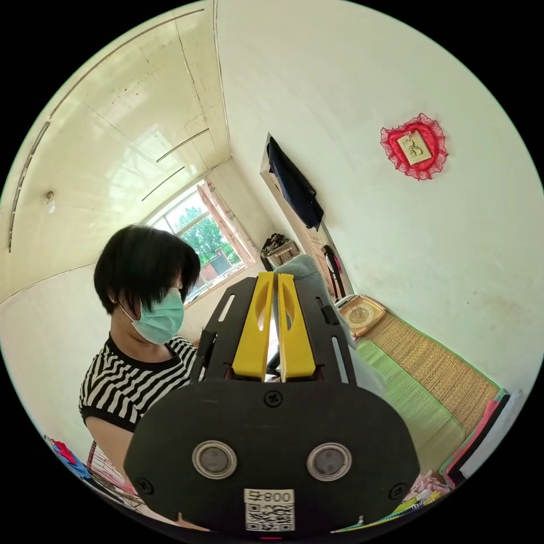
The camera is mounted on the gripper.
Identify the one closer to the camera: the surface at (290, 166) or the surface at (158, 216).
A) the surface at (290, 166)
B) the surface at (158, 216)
A

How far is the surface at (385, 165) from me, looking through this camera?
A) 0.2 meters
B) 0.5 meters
B

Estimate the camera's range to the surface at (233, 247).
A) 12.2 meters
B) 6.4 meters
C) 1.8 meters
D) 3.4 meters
D

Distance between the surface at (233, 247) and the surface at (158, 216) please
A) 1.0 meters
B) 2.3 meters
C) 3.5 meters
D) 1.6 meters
B

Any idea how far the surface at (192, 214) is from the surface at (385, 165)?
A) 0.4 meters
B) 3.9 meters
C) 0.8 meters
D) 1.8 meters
B

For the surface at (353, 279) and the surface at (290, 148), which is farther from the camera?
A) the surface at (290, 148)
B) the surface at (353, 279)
B

